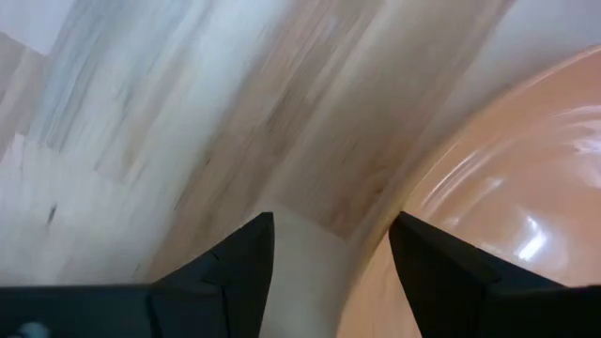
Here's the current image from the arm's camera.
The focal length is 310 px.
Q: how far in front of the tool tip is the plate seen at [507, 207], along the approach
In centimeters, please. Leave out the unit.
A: 2.9
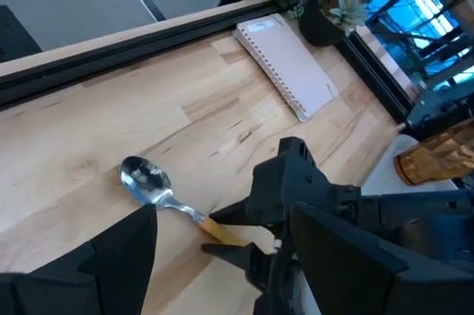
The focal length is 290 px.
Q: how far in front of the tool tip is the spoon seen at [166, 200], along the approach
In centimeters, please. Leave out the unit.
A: 16.9
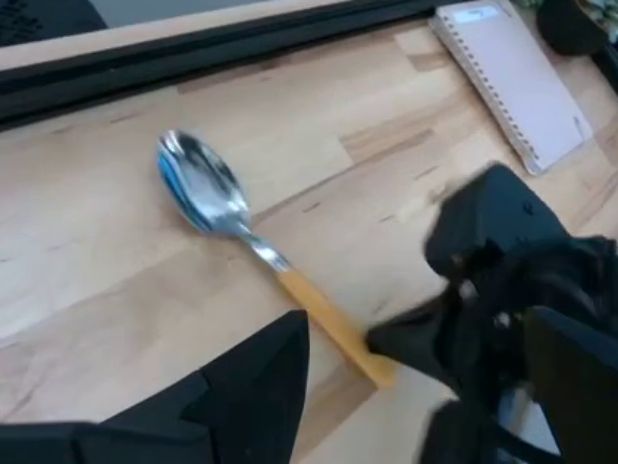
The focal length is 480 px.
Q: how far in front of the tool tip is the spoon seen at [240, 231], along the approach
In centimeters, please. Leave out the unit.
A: 17.1
